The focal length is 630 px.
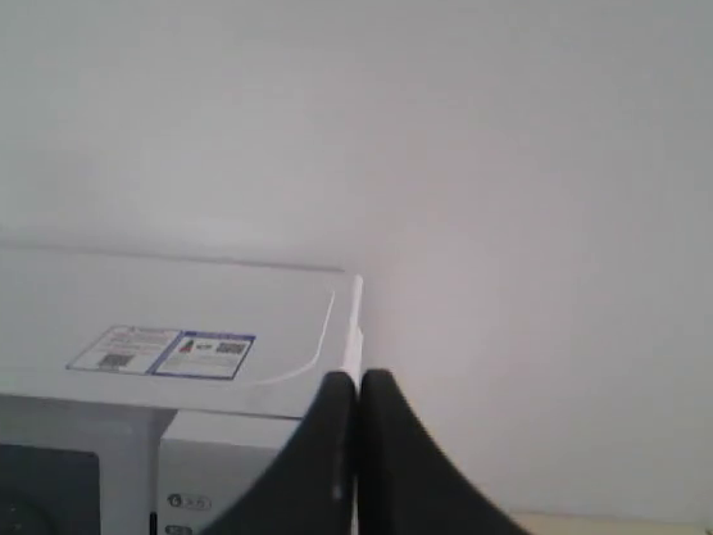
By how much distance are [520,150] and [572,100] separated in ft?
0.188

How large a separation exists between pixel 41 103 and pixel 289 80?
22.4cm

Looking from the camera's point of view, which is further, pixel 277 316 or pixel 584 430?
pixel 584 430

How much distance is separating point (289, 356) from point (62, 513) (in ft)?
0.452

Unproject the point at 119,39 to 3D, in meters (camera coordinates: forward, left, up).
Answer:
(0.541, 0.202, 0.195)

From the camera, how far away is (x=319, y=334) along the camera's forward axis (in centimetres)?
41.6

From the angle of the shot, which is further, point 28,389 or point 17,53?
point 17,53

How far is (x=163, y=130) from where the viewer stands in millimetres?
560

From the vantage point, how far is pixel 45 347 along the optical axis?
1.214ft

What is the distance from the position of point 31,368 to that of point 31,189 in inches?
11.99

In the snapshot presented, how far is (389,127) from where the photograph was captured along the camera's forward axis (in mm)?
541

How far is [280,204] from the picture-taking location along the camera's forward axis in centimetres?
56.9

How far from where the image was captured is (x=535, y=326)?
577 mm

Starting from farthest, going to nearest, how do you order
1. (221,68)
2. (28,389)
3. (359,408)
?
(221,68)
(28,389)
(359,408)

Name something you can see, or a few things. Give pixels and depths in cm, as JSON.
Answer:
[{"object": "white wall", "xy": [532, 158], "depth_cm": 53.7}]

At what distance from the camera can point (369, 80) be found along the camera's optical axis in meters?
0.530

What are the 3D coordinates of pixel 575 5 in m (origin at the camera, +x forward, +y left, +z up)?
(0.502, -0.175, 0.210)

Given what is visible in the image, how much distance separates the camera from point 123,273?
0.527 m
